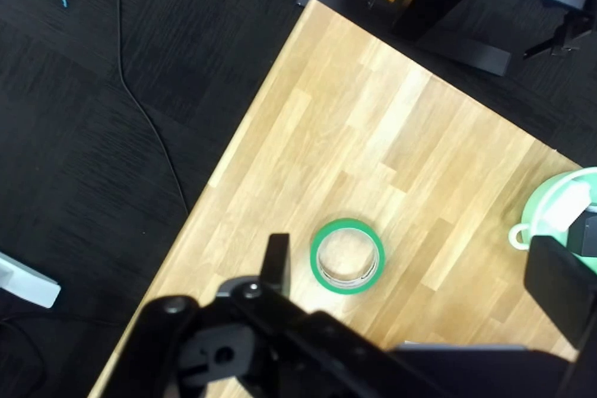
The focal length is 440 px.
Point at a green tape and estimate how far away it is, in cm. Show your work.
Position in the image: (355, 286)
Opposite edges: (347, 218), (347, 294)
Size in pixels = 294 − 218 = 76 px
Actual size ≈ 10.2 cm
Depth = focal length × actual size ÷ size in pixels = 440 × 10.2 ÷ 76 = 59.1 cm
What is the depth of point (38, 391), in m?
1.437
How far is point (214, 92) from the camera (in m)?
1.294
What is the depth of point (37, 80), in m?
1.289
